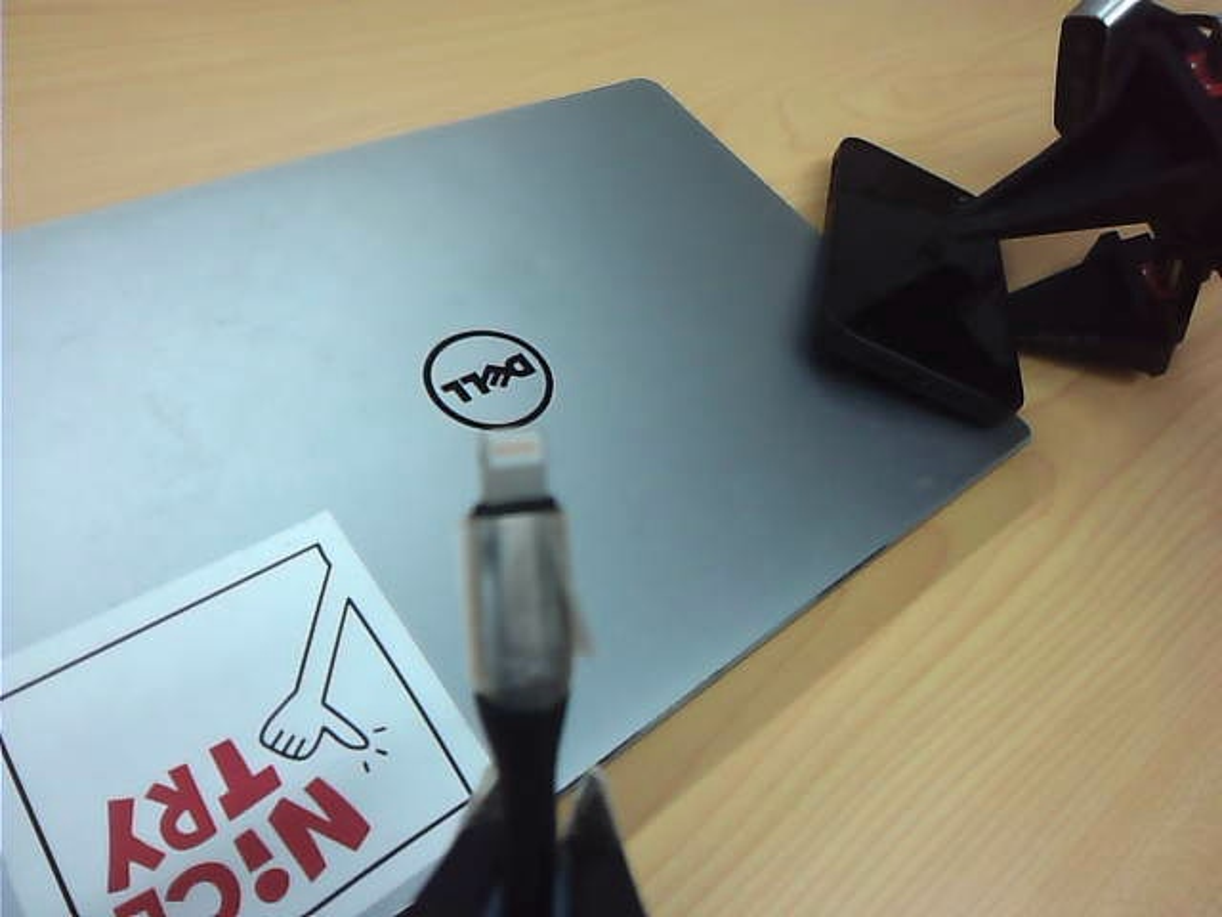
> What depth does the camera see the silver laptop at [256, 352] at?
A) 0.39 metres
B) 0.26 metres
B) 0.26 metres
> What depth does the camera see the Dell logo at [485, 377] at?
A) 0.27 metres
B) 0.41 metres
A) 0.27 metres
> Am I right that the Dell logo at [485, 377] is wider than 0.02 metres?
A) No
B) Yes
B) Yes
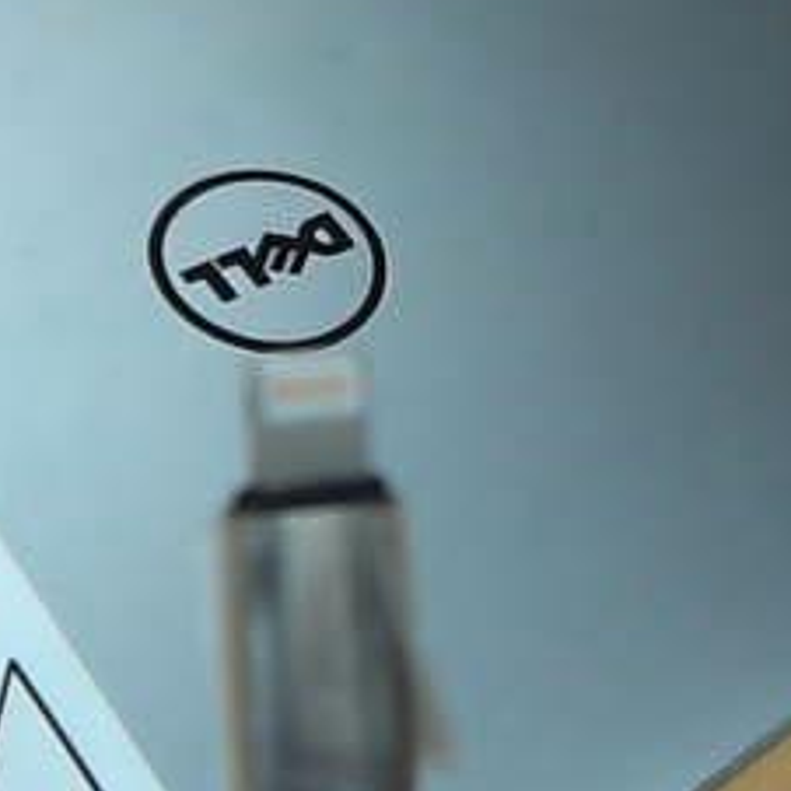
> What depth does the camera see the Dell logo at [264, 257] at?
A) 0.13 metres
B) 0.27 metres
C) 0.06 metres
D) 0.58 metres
B) 0.27 metres
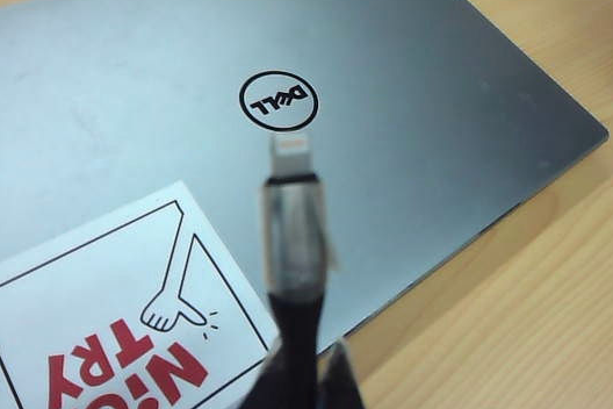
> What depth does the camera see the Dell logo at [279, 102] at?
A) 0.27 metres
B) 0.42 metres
A) 0.27 metres
